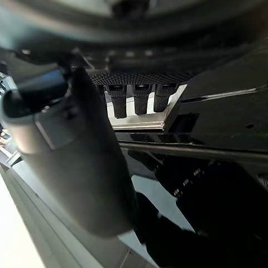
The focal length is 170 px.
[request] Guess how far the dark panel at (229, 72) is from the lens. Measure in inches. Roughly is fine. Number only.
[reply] 6
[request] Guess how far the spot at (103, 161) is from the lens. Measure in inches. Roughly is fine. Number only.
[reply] 2
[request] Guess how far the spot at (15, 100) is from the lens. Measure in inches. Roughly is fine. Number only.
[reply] 2
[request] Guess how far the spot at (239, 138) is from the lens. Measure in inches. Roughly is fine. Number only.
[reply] 4
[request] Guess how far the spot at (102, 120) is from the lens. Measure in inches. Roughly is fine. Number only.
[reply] 2
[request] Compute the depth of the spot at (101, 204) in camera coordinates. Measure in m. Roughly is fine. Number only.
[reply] 0.07
